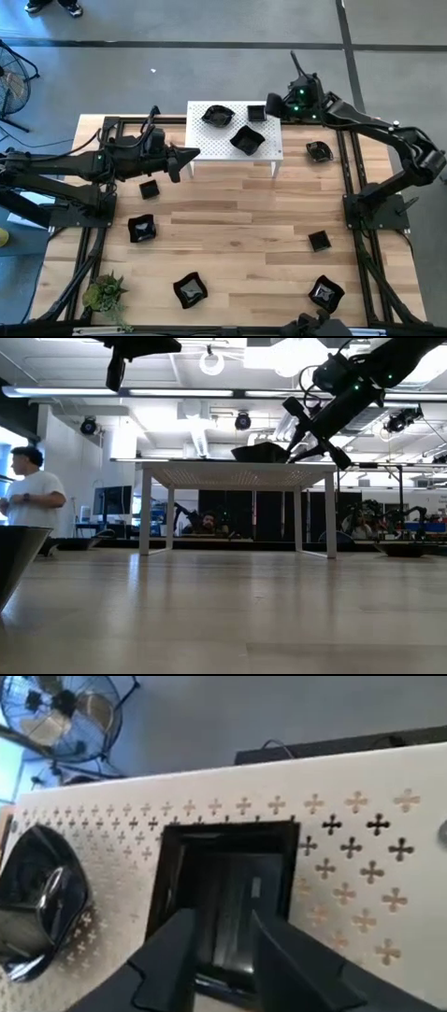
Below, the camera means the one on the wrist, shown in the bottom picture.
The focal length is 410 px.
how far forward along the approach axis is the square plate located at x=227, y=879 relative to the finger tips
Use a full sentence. The square plate located at x=227, y=879 lies ahead of the gripper tips, along the gripper axis, by 4.9 centimetres.
